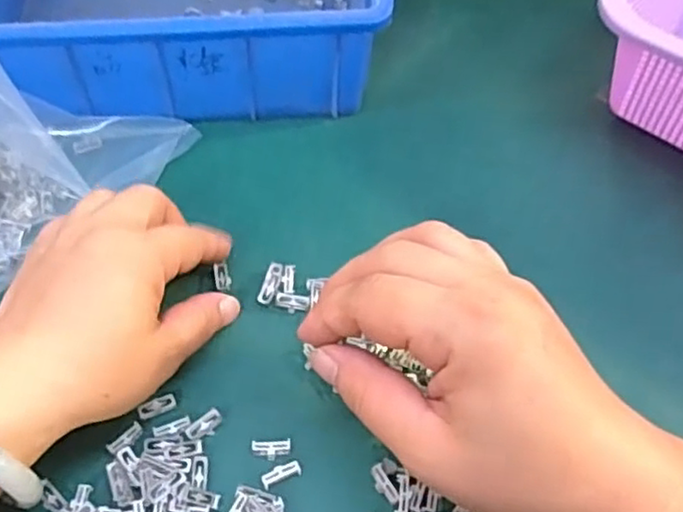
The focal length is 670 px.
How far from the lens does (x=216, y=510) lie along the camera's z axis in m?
0.260

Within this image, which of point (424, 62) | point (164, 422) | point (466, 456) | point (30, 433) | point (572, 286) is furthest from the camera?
point (424, 62)

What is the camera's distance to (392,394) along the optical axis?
22.1 cm

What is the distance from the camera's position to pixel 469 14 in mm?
461

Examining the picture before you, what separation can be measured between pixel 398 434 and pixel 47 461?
0.152 metres

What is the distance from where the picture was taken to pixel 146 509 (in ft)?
0.837

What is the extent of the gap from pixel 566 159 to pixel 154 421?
258 mm

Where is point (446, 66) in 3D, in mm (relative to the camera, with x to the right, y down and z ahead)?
(63, -117, 426)

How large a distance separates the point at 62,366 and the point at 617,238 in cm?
27.3

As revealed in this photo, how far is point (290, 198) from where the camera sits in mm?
360

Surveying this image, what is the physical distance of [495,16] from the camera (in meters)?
0.461

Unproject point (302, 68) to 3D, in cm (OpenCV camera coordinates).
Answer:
(-2.2, -10.1, 36.4)

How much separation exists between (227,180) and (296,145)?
0.047m

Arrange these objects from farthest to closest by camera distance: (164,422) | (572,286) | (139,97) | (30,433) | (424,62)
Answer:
(424,62) → (139,97) → (572,286) → (164,422) → (30,433)

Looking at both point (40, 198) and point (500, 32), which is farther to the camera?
point (500, 32)

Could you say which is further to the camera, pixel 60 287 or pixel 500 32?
pixel 500 32

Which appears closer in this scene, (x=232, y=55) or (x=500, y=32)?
(x=232, y=55)

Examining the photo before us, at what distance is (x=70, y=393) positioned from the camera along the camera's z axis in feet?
0.762

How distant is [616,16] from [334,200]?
0.536 feet

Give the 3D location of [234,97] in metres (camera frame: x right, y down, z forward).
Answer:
(-0.061, -0.090, 0.377)

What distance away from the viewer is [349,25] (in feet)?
1.115

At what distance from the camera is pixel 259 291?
12.75 inches

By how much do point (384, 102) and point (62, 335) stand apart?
24.1cm
